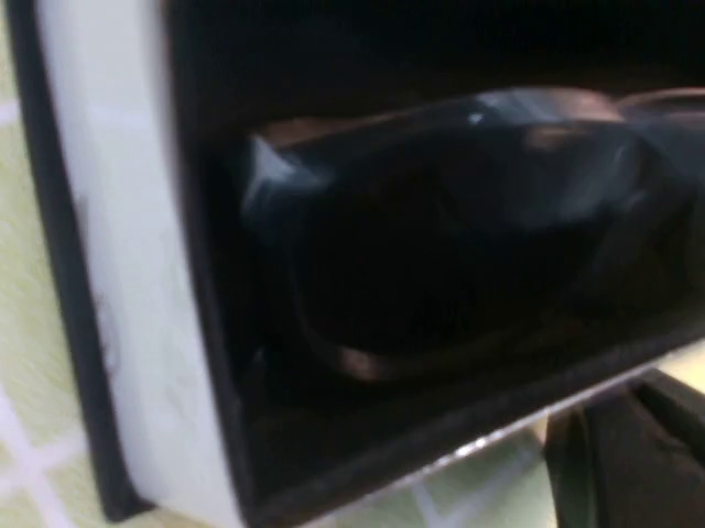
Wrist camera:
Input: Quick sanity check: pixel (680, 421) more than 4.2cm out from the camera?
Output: Yes
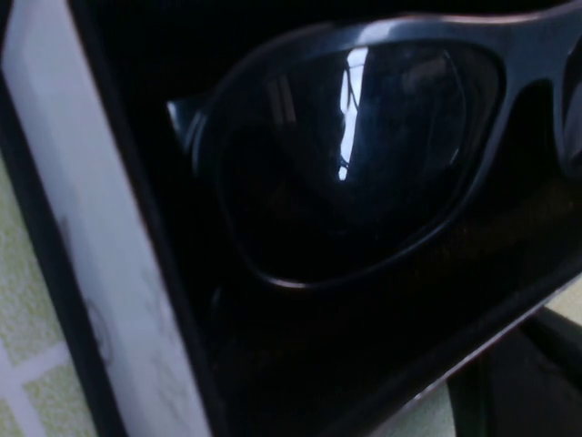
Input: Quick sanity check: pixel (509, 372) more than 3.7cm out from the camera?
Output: Yes
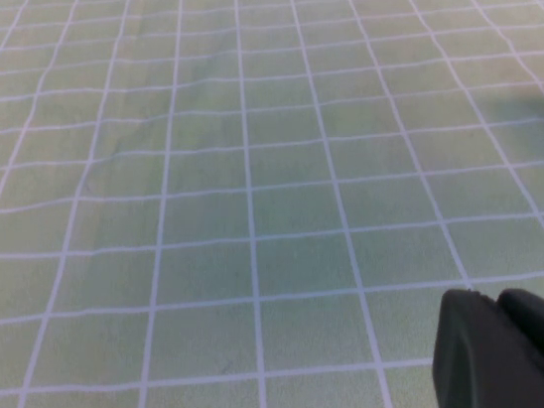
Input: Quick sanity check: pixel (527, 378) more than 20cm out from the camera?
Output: No
